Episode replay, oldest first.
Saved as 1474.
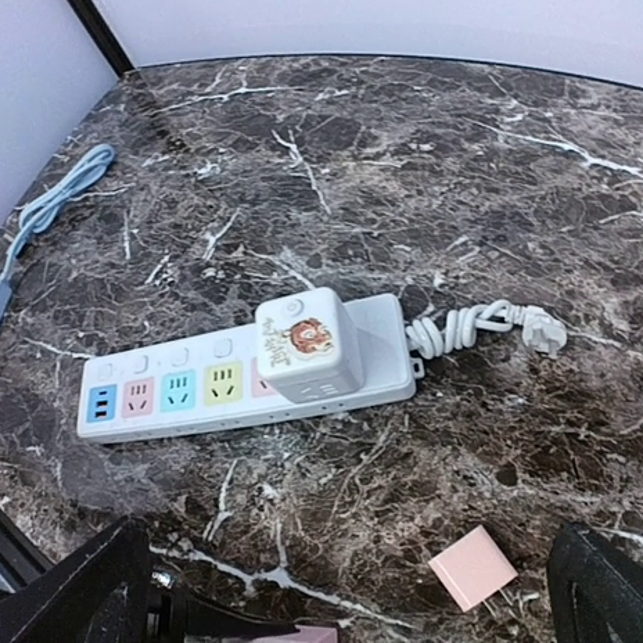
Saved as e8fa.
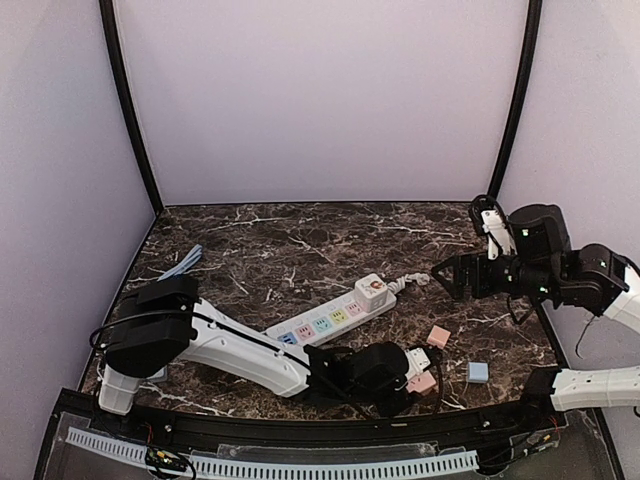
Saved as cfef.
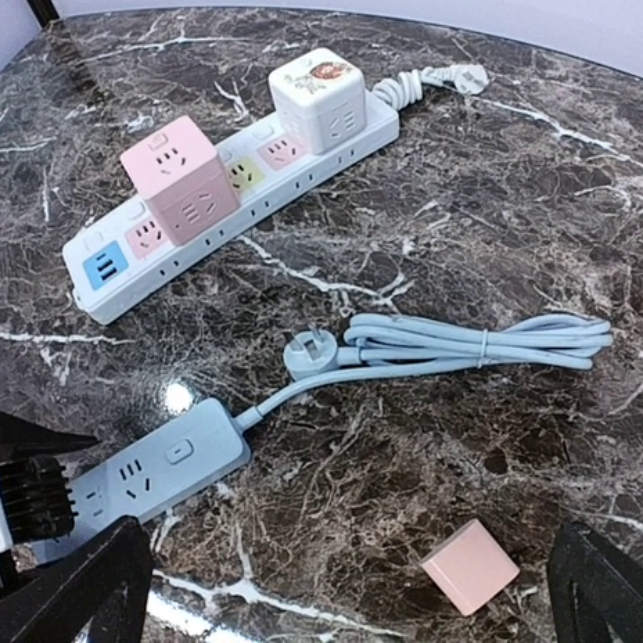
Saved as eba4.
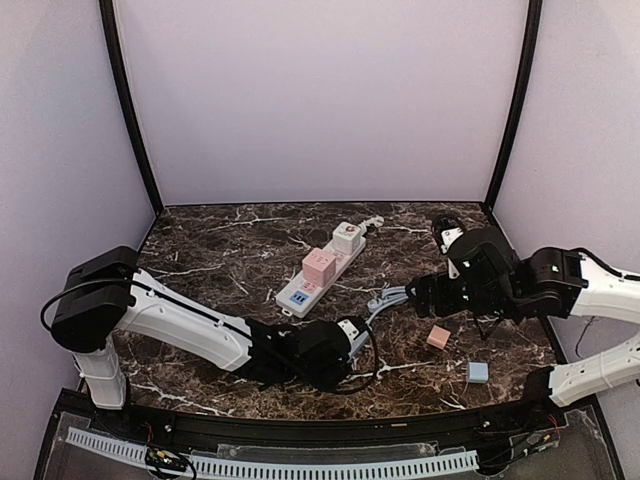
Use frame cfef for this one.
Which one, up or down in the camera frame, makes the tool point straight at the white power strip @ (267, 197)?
Up.
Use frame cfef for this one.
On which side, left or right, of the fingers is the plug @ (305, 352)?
Left.
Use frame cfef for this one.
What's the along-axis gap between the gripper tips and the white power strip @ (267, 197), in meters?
0.296 m.
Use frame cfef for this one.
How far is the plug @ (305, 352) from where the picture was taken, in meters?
0.300 m.
